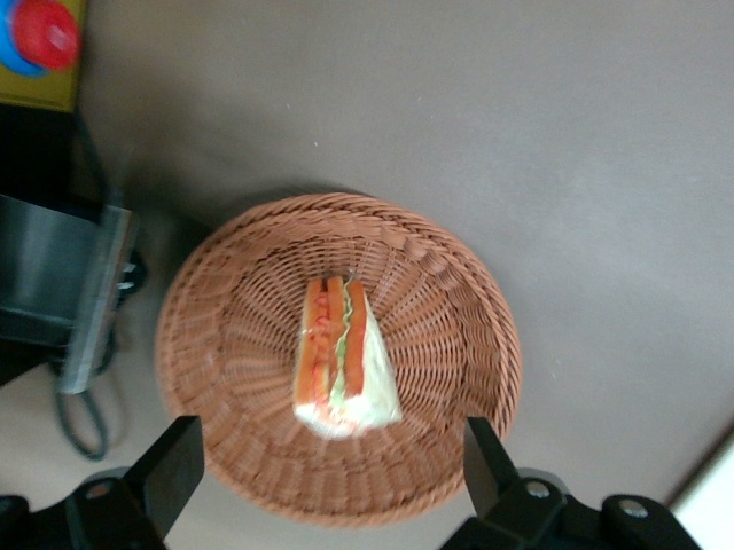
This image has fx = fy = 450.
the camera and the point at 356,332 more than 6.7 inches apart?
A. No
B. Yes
B
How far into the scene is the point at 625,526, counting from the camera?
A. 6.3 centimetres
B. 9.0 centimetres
B
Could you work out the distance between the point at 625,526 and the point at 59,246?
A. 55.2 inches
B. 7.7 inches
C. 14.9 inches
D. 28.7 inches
C
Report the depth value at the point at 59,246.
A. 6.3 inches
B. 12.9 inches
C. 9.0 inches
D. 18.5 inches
B
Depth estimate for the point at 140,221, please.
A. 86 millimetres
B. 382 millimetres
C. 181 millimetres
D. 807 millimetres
B
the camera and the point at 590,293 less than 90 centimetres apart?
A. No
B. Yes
B
